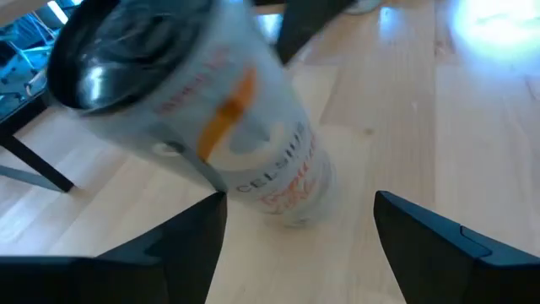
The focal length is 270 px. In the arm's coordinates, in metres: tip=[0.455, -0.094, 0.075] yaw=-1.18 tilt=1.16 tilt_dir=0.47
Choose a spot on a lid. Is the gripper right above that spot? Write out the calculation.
Lid: pixel (116, 68)
Where the gripper would land: (316, 282)
Gap right in the image: about -0.041 m
Gap up in the image: about 0.005 m
Image right, in the arm's axes = (cos(yaw), sin(yaw)) = (cos(-1.18), sin(-1.18)) = (0.381, -0.925)
Image up, in the arm's axes = (-sin(yaw), cos(yaw)) = (0.925, 0.381)
Move = gap right * image right + gap up * image up = -0.041 * (0.381, -0.925) + 0.005 * (0.925, 0.381) = (-0.011, 0.040) m
New position = tip + move = (0.455, -0.094) + (-0.011, 0.040) = (0.444, -0.054) m
Length of the move = sqrt((-0.011)^2 + 0.040^2) = 0.041 m
Lined up (within 0.02 m)? 0.041 >= 0.02, so no
